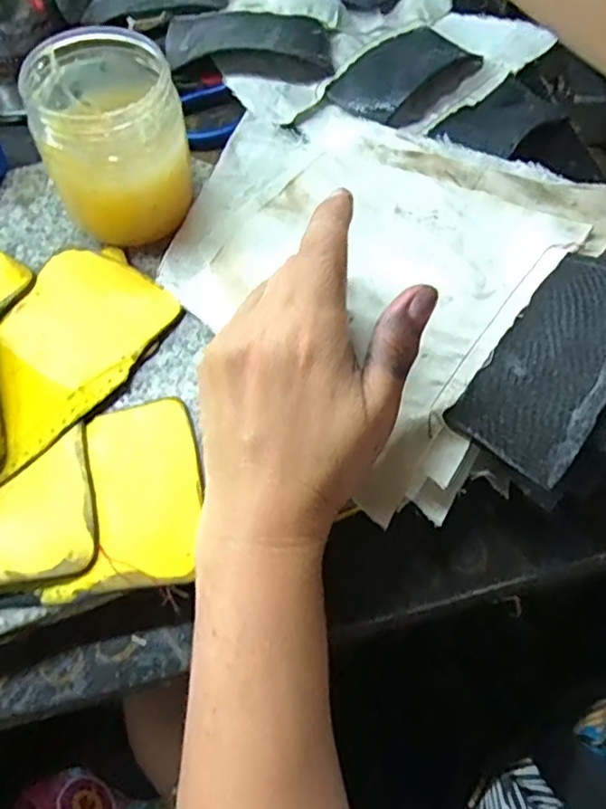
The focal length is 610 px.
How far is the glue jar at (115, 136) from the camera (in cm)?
32.5
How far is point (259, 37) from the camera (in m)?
0.42
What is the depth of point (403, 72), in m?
0.42
